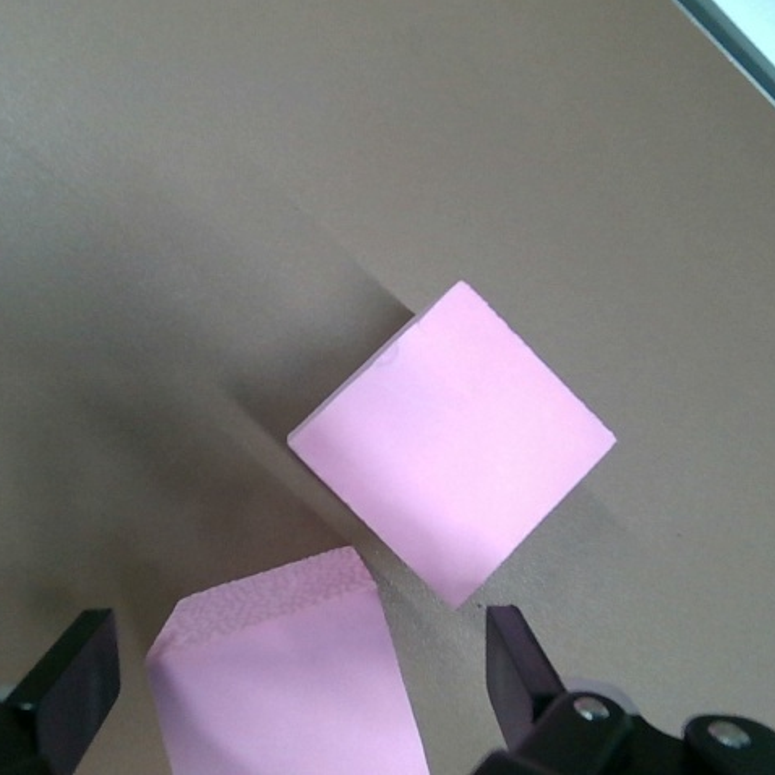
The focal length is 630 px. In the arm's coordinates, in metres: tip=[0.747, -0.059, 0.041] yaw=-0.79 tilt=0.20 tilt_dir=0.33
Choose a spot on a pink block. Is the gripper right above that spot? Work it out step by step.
Pink block: at (284, 686)
Going straight down, the gripper lands at: (303, 616)
Gap right in the image ≈ -0.005 m
Gap up in the image ≈ -0.011 m
Image right, in the arm's axes = (cos(yaw), sin(yaw)) = (cos(-0.79), sin(-0.79)) = (0.704, -0.710)
Image up, in the arm's axes = (-sin(yaw), cos(yaw)) = (0.710, 0.704)
Move = gap right × image right + gap up × image up = -0.005 × (0.704, -0.710) + (-0.011) × (0.710, 0.704) = (-0.011, -0.004) m
Goal = tip + move = (0.747, -0.059) + (-0.011, -0.004) = (0.736, -0.063) m
Distance to move = √((-0.011)² + (-0.004)²) = 0.012 m
Lined up (within 0.02 m)? 0.012 < 0.02, so yes
